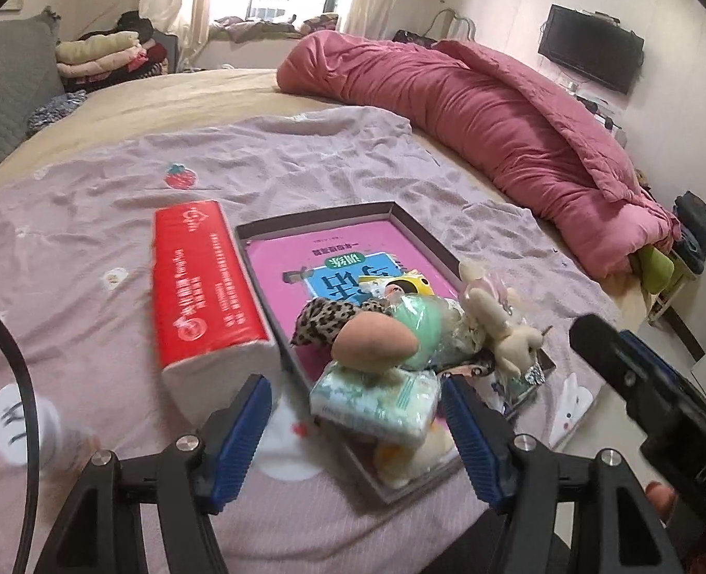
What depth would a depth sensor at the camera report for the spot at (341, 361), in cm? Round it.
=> 20cm
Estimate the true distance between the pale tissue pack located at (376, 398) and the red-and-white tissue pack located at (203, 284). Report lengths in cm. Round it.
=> 14cm
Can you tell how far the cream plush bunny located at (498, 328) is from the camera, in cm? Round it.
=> 23cm
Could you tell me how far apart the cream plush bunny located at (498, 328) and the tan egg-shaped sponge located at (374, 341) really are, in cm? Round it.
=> 11cm
